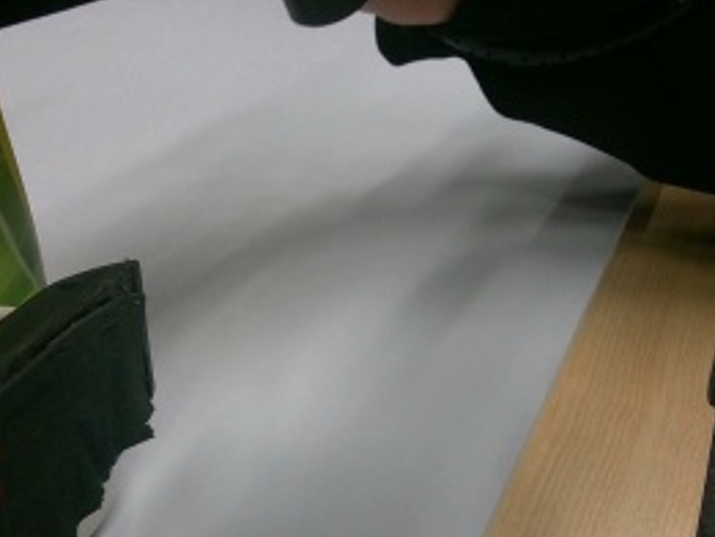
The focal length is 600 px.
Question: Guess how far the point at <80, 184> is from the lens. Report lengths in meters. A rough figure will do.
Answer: about 0.31 meters

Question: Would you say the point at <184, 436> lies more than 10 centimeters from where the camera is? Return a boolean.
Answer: true

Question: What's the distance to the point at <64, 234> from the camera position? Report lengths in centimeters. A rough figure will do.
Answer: about 27 centimeters

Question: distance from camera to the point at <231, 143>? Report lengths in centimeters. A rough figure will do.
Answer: about 34 centimeters

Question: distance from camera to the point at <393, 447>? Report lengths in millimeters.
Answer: about 187 millimeters

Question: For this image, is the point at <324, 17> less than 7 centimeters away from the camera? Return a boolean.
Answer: false

